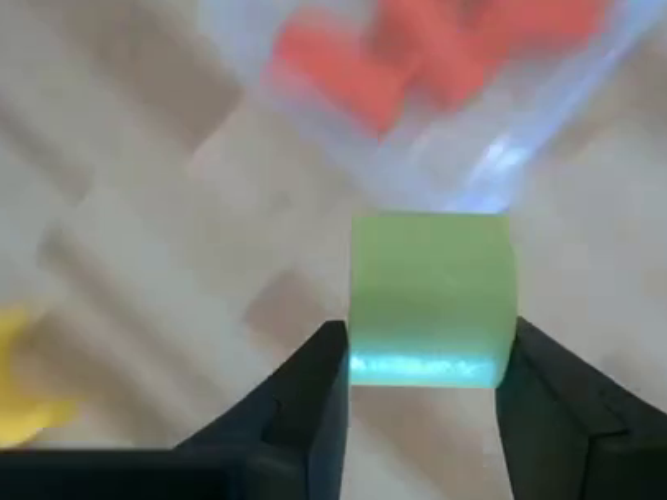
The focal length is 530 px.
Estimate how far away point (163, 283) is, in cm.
26.4
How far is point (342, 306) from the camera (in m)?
0.270
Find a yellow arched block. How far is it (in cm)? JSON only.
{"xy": [10, 415], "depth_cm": 23.9}
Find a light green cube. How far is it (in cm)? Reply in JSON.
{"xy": [434, 310], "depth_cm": 8.9}
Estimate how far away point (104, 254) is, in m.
0.262
